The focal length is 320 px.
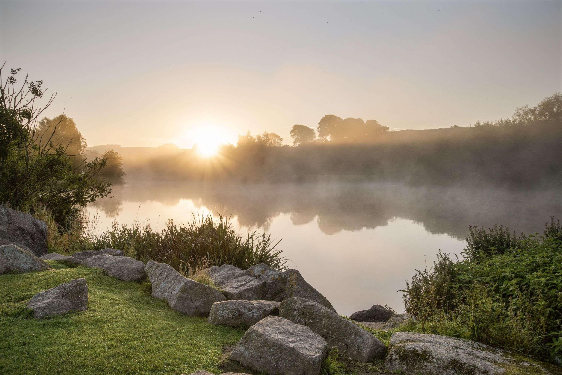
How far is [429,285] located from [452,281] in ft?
1.30

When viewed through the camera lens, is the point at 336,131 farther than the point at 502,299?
Yes

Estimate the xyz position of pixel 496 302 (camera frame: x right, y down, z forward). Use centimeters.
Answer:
(275, 147, 409)

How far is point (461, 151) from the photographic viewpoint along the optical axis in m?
41.6

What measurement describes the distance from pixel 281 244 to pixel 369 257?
3.49 meters

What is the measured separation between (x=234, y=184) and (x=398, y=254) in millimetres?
38294

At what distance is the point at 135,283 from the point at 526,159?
3891cm

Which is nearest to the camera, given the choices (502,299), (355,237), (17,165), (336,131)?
(502,299)

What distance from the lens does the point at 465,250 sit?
646cm

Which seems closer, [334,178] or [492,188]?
[492,188]

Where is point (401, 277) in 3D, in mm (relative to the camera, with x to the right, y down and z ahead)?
(3581, 2671, 9508)

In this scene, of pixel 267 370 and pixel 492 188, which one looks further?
pixel 492 188

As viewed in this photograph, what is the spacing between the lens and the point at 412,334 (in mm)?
3803

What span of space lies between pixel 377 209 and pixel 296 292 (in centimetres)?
1997

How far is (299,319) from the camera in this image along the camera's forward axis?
415 cm

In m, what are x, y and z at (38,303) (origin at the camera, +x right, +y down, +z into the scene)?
(-2.80, 1.34, 3.70)

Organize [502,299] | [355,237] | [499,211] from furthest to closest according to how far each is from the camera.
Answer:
[499,211], [355,237], [502,299]

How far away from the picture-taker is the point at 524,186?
31469 mm

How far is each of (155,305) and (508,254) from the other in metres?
5.85

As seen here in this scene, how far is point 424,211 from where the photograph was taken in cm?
2333

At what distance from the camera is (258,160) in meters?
49.7

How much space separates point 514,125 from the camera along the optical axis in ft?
125

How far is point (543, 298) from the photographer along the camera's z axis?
12.2 ft
